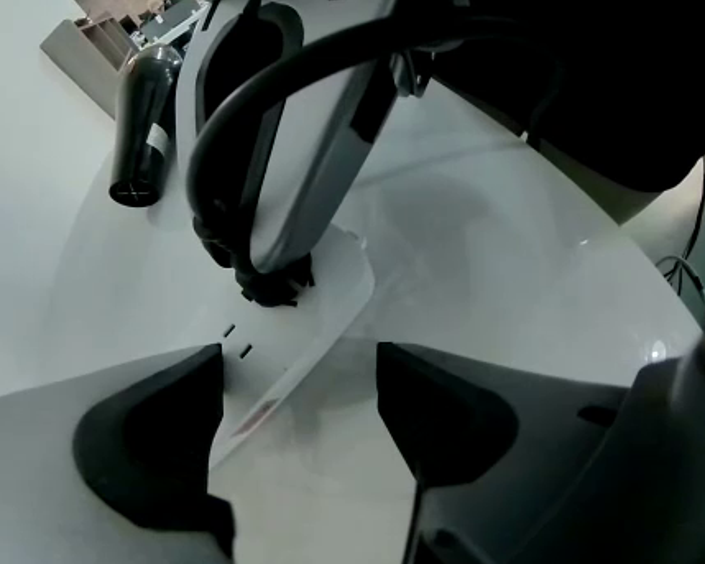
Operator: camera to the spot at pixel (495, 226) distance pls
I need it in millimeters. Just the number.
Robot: 133
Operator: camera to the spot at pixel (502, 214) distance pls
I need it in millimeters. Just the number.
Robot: 133
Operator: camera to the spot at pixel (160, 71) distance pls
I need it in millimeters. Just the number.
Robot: 157
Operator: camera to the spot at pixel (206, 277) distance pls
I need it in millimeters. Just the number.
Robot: 156
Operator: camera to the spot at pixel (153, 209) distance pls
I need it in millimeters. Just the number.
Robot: 182
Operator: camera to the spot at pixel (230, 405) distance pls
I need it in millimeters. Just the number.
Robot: 100
